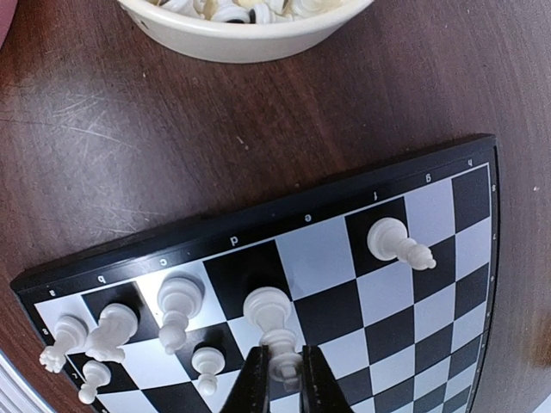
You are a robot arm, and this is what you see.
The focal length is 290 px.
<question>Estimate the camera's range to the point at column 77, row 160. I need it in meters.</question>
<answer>0.113 meters</answer>
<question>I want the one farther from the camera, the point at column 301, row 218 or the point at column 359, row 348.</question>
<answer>the point at column 359, row 348</answer>
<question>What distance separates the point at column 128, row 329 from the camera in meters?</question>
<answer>0.109 meters</answer>
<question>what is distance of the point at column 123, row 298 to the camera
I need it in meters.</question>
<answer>0.113 meters</answer>
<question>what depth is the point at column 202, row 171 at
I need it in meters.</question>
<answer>0.125 meters</answer>
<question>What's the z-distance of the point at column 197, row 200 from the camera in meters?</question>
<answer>0.128 meters</answer>
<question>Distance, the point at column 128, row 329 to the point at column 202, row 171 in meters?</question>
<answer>0.078 meters</answer>
